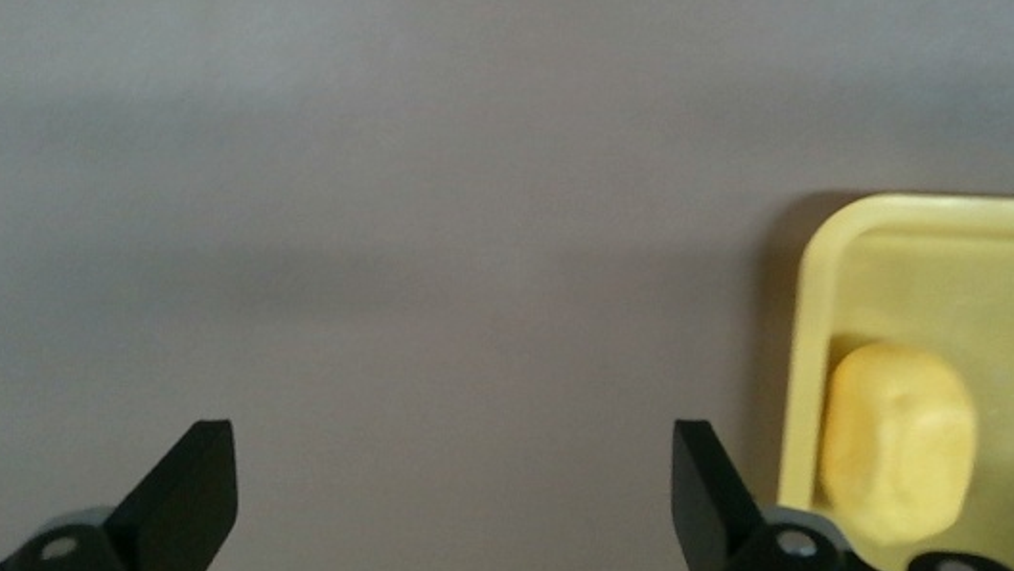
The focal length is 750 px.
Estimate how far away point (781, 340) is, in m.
0.37
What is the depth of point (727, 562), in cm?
11.1
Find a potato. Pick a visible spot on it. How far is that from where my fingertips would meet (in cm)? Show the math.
Where the fingertips would meet: pixel (455, 469), depth ~ 16.4 cm
Potato: pixel (898, 441), depth ~ 32.4 cm
Forward = object depth - fingertip depth = 32.4 - 16.4 = 16.0 cm
Right of the fingertips ~ 18.4 cm
Down from the fingertips ~ 4.9 cm
Straight-line distance = sqrt(forward**2 + right**2 + down**2) = sqrt(16.0**2 + 18.4**2 + 4.9**2) = 24.9 cm
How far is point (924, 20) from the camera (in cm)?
33.6
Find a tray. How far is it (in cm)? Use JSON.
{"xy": [1007, 265], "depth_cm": 35.3}
